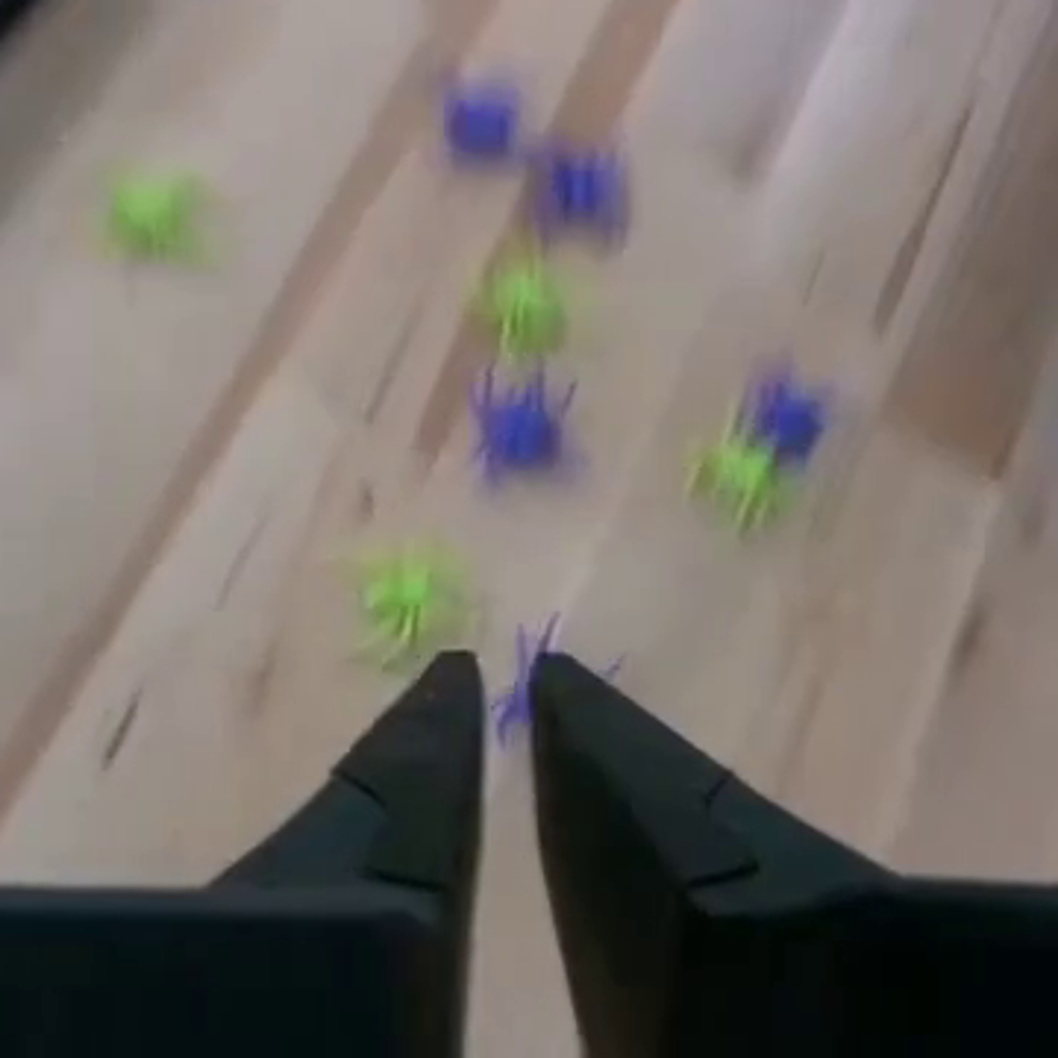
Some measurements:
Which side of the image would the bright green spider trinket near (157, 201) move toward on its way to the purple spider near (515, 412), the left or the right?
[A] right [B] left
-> A
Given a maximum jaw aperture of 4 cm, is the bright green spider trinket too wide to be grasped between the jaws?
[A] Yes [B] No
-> B
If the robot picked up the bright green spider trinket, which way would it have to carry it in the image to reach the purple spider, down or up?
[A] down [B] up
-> A
